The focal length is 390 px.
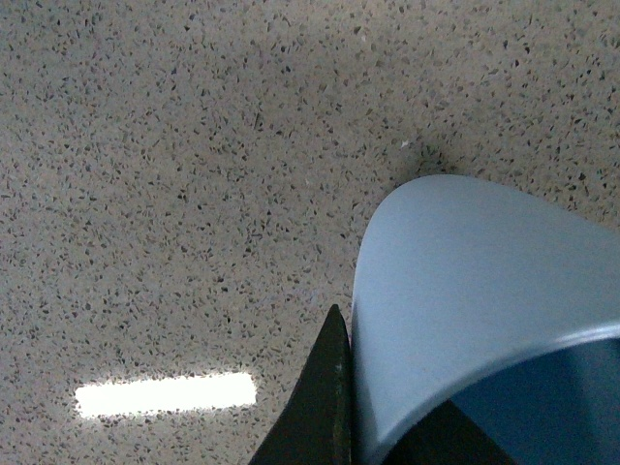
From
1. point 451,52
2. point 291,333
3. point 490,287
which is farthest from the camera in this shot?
point 291,333

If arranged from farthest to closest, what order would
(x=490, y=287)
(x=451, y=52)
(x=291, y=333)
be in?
(x=291, y=333), (x=451, y=52), (x=490, y=287)

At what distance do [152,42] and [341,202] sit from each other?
10.7 centimetres

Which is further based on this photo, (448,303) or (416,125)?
(416,125)

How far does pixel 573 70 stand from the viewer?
0.15m

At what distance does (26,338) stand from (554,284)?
0.23 meters

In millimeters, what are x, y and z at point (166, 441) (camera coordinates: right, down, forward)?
(-72, 102, 193)

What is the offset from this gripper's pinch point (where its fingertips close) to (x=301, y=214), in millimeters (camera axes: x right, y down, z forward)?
(-12, -32, 68)

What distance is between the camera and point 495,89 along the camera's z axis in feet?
0.51

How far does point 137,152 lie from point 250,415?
0.439ft

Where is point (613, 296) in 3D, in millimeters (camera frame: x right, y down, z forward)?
(44, 8, 55)

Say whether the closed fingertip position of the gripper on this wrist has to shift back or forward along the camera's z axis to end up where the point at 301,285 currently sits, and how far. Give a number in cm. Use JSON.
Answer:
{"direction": "forward", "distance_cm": 7.2}

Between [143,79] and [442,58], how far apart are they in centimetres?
12.7

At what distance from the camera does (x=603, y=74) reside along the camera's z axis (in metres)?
0.15

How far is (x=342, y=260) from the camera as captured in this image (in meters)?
0.17

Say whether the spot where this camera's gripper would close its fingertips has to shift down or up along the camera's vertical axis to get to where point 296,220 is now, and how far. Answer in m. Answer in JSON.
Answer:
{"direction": "up", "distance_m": 0.029}

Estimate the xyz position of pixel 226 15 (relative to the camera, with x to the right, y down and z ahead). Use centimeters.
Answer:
(-3.5, -9.3, 16.0)

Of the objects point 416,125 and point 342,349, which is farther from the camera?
point 416,125

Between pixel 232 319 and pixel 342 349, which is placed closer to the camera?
pixel 342 349

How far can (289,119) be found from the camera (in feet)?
0.54

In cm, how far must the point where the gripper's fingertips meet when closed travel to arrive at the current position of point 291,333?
8.2

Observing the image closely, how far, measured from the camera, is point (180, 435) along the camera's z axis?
0.628 feet

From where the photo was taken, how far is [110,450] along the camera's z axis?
0.644 ft

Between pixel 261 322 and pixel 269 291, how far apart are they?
16 millimetres

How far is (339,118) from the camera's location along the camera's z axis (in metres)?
0.16

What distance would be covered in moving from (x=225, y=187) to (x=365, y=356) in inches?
4.59

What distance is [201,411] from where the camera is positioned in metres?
0.19
